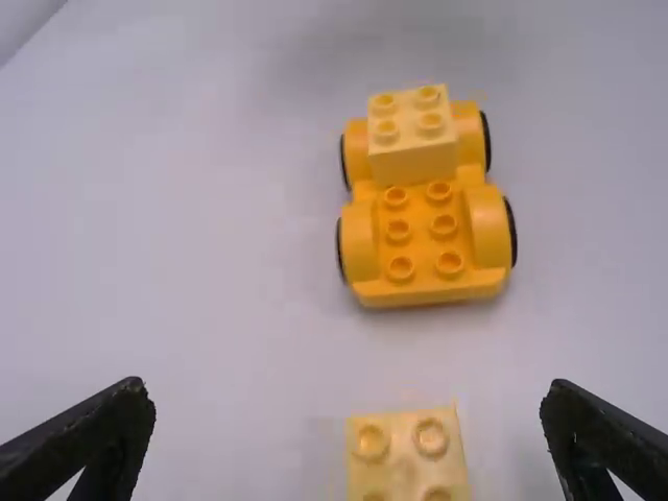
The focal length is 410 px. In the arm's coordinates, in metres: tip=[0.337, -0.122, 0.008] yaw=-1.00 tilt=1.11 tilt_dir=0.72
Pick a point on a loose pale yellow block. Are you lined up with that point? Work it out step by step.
Loose pale yellow block: pixel (402, 459)
Spot straight below the gripper: (369, 426)
Error right in the picture ≈ 0.008 m
Error up in the picture ≈ -0.008 m
Picture right, in the arm's axes = (cos(yaw), sin(yaw)) = (cos(-1.00), sin(-1.00)) = (0.540, -0.841)
Picture up, in the arm's axes = (-sin(yaw), cos(yaw)) = (0.841, 0.540)
Move = error right × picture right + error up × picture up = 0.008 × (0.540, -0.841) + (-0.008) × (0.841, 0.540) = (-0.002, -0.011) m
Goal = tip + move = (0.337, -0.122) + (-0.002, -0.011) = (0.335, -0.133) m
Length of the move = √((-0.002)² + (-0.011)²) = 0.011 m
Lined up (within 0.02 m)? 0.011 < 0.02, so yes
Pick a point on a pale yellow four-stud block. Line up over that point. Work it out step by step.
Pale yellow four-stud block: pixel (414, 156)
Spot straight below the gripper: (369, 426)
Error right in the picture ≈ 0.024 m
Error up in the picture ≈ 0.088 m
Picture right, in the arm's axes = (cos(yaw), sin(yaw)) = (cos(-1.00), sin(-1.00)) = (0.540, -0.841)
Picture up, in the arm's axes = (-sin(yaw), cos(yaw)) = (0.841, 0.540)
Move = error right × picture right + error up × picture up = 0.024 × (0.540, -0.841) + 0.088 × (0.841, 0.540) = (0.087, 0.027) m
Goal = tip + move = (0.337, -0.122) + (0.087, 0.027) = (0.424, -0.095) m
Length of the move = √(0.087² + 0.027²) = 0.091 m
Lined up before the move (within 0.02 m)? 0.091 ≥ 0.02, so no
